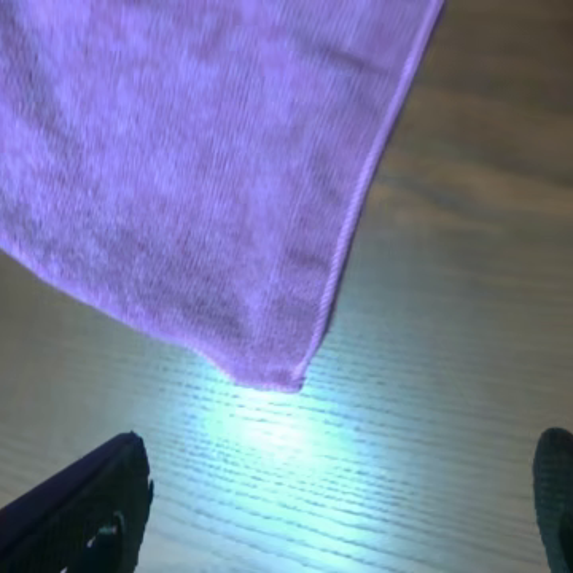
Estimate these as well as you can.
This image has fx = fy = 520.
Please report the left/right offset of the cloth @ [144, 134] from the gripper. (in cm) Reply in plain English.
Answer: The side offset from the fingertips to the cloth @ [144, 134] works out to 8.2 centimeters to the left.
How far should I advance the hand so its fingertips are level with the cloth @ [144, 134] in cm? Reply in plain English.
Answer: Along the gripper's pointing direction, the cloth @ [144, 134] lies ahead of the fingertips by 15.6 centimeters.
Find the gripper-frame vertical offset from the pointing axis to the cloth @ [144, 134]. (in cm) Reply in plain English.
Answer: According to the wrist camera, the cloth @ [144, 134] sits relative to the claw's center line at 3.8 centimeters up.
